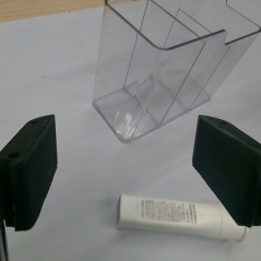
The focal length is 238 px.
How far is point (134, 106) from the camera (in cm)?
19.9
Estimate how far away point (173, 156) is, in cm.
21.8
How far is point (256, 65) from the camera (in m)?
0.32
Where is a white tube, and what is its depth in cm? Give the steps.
Location: (178, 215)
Endpoints: (181, 232), (185, 201)
Apparent size = sqrt((185 - 181)^2 + (232 - 201)^2) = 31 px
Actual size ≈ 2.2 cm
Distance = focal length * actual size / apparent size = 238 * 2.2 / 31 = 16.9 cm
